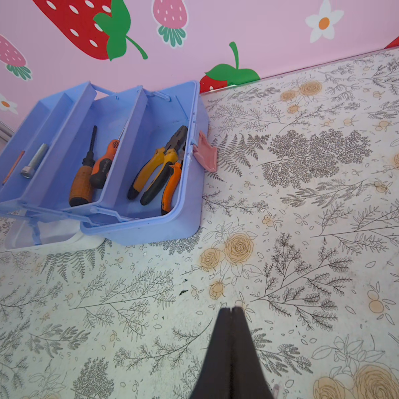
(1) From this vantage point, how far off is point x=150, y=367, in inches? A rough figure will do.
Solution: 11
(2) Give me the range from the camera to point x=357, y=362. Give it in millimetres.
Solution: 188
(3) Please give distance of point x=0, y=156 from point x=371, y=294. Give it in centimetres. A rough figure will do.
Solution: 54
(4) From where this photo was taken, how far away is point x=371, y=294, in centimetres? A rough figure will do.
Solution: 21
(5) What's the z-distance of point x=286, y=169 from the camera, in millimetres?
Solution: 319
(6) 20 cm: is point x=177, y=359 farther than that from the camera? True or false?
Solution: true
